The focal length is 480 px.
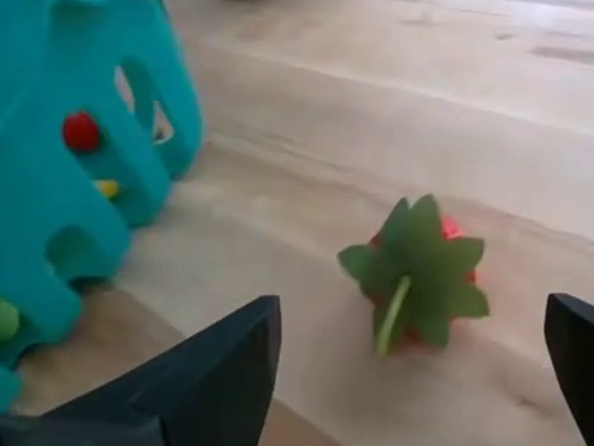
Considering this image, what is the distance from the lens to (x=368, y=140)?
0.197m

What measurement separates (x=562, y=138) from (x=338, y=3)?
173 millimetres

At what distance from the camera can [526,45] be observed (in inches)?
8.23

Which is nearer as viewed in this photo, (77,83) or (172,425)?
(172,425)

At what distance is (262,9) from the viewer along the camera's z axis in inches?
12.22

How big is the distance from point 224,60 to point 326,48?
59mm

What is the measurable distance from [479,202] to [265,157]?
93mm

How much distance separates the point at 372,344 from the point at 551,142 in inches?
3.99

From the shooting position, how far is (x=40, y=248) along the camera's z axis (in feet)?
0.473

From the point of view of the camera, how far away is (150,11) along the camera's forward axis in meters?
0.167

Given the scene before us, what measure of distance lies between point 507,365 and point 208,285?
0.331 feet

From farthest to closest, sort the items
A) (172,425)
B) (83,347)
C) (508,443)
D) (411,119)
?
(411,119), (83,347), (508,443), (172,425)

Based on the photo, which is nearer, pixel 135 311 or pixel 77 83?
pixel 77 83

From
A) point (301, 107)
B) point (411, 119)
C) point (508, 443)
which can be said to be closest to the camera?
point (508, 443)

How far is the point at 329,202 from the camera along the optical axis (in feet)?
0.591

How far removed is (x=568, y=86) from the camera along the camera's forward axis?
183 millimetres

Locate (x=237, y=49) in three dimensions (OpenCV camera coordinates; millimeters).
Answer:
(-32, -99, 284)

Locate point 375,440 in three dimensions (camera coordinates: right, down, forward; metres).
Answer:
(0.020, 0.055, 0.118)

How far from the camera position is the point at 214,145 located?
0.226 m

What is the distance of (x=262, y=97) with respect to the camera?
0.242 m

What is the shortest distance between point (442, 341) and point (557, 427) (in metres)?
0.034

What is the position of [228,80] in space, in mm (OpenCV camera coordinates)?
(-34, -74, 262)

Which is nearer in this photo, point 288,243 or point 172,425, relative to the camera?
point 172,425
